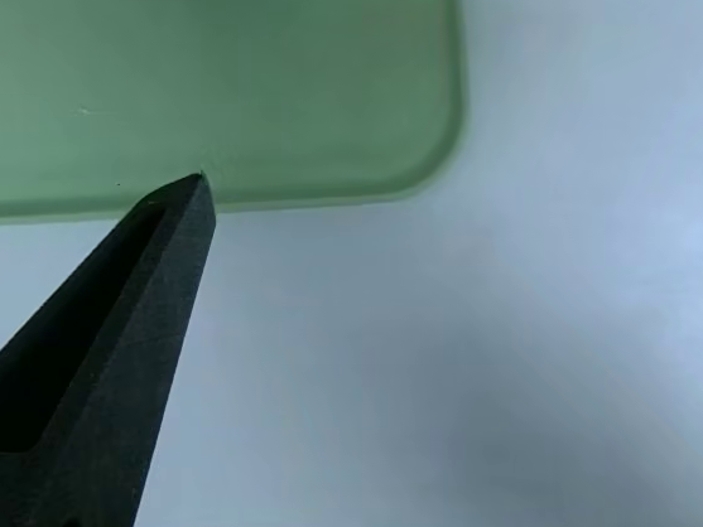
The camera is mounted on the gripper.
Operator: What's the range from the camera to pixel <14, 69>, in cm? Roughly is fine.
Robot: 34
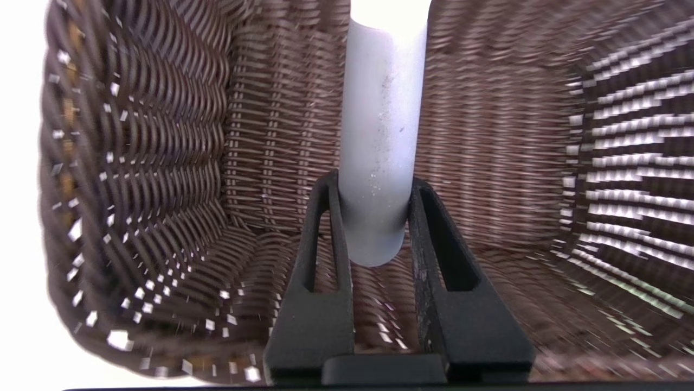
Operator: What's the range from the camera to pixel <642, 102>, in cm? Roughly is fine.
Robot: 20
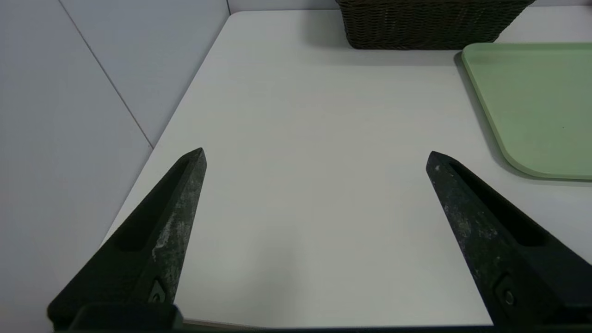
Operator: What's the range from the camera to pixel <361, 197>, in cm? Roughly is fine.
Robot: 32
